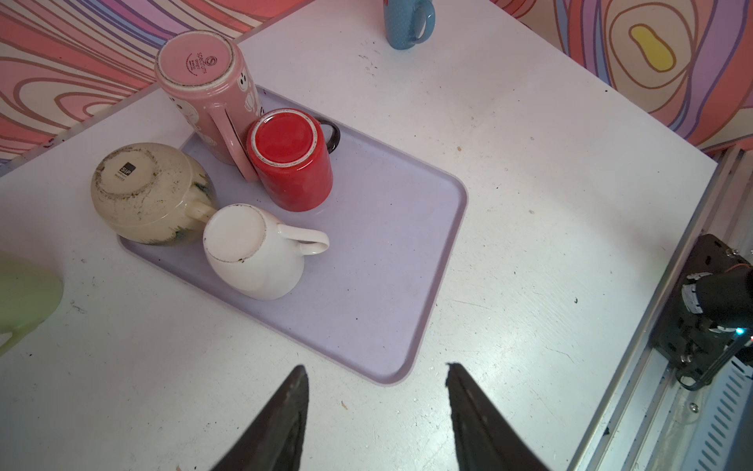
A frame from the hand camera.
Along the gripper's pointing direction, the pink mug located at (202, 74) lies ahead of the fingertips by 0.245 metres.
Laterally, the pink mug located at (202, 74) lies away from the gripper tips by 0.174 metres to the left.
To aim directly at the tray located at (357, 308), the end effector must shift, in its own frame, down.
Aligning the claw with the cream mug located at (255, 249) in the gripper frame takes 0.103 metres to the left and 0.025 metres down.
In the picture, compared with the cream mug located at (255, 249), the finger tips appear lower.
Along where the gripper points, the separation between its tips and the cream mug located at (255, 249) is 0.134 metres.
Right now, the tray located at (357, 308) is 0.224 metres from the gripper tips.
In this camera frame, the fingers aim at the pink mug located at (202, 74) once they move up.
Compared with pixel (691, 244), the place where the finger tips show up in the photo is lower.
